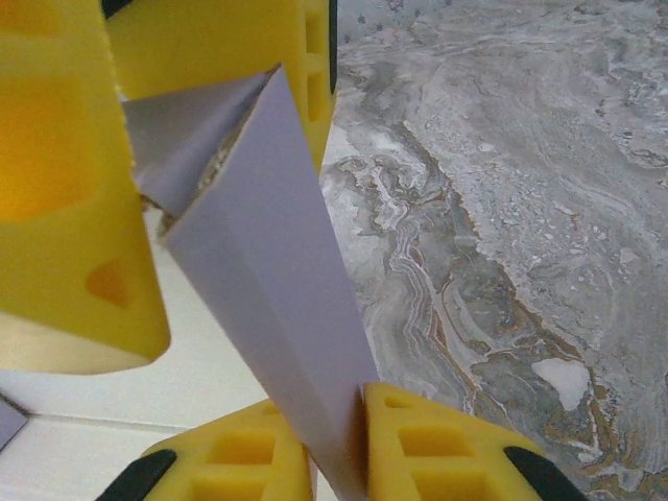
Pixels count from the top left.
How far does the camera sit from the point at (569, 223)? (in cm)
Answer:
21.5 centimetres.
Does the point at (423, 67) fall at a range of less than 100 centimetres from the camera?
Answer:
Yep.
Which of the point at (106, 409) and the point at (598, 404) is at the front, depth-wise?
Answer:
The point at (598, 404).
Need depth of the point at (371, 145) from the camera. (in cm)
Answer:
33.3 centimetres.
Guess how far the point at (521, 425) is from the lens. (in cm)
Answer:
14.9 centimetres.
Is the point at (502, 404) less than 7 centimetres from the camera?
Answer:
Nope.
